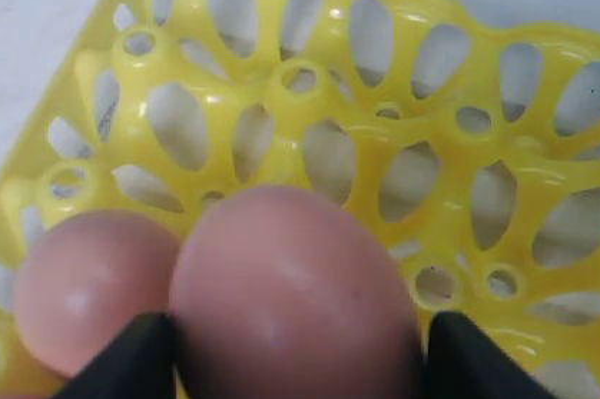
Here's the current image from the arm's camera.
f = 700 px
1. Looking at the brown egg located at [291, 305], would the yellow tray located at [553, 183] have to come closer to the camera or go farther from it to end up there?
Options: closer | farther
closer
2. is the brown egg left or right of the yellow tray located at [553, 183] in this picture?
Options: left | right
left
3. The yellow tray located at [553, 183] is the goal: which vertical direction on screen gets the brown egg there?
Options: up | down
up
